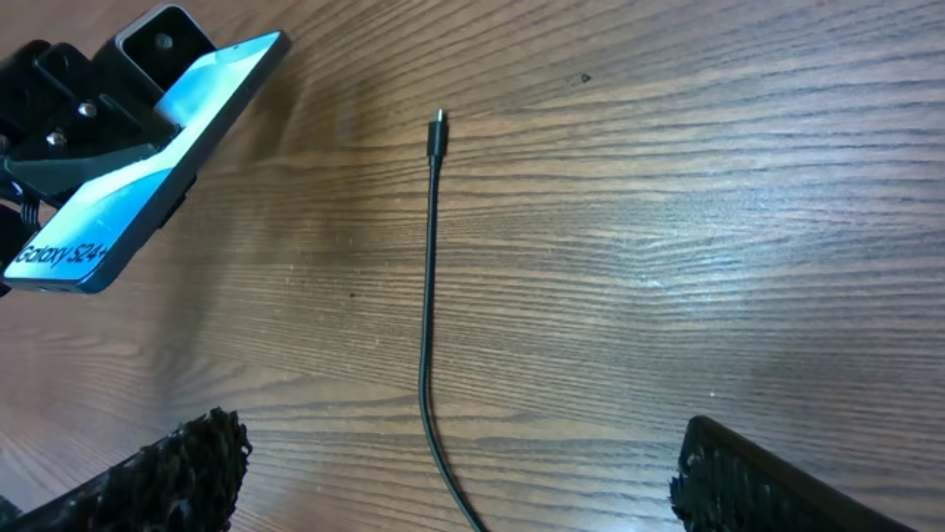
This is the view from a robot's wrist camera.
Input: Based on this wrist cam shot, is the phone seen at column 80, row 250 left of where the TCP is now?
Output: yes
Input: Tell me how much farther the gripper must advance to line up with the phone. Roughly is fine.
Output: 0.10 meters
